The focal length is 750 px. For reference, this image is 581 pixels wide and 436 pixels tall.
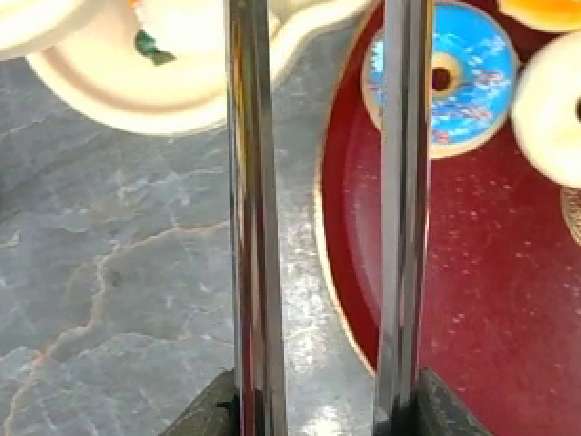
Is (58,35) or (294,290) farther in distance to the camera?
(294,290)

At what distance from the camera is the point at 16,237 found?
0.420 meters

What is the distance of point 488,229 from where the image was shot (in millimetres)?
361

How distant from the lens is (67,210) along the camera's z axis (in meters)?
0.413

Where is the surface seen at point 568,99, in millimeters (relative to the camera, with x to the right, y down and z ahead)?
(121, -51, 323)

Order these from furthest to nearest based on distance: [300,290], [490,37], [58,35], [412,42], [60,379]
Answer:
[60,379]
[300,290]
[490,37]
[58,35]
[412,42]

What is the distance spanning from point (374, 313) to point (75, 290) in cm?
16.5

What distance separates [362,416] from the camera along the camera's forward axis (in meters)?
0.382

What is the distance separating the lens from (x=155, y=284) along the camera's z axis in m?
0.404

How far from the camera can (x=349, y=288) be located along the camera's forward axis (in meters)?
0.366

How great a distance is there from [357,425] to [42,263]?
0.193 metres

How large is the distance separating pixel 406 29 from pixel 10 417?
0.375 meters

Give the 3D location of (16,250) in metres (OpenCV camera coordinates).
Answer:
(-0.150, 0.019, 0.420)

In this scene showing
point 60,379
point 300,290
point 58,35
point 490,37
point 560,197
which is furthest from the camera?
point 60,379

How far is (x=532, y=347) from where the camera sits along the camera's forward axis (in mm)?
358

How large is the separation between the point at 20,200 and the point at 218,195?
0.112m

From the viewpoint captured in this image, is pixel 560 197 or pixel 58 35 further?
pixel 560 197

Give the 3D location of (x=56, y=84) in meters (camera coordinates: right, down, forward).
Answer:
(-0.118, -0.066, 0.394)

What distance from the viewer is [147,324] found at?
40.5 centimetres

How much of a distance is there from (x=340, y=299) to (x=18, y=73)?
0.697ft

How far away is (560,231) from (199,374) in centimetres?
20.1

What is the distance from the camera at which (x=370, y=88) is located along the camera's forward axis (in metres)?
0.345
